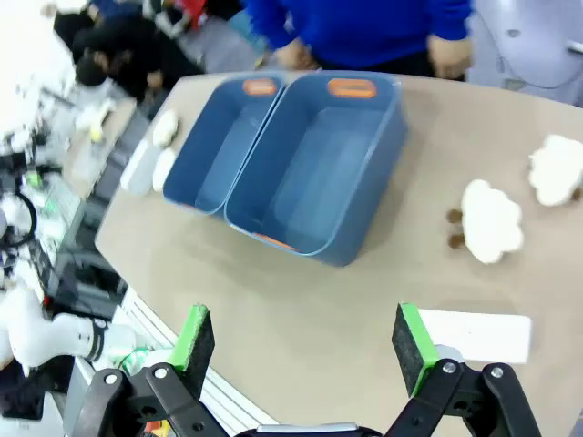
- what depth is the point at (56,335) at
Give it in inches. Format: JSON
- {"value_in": 25.2}
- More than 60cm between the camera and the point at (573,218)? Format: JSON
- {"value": false}
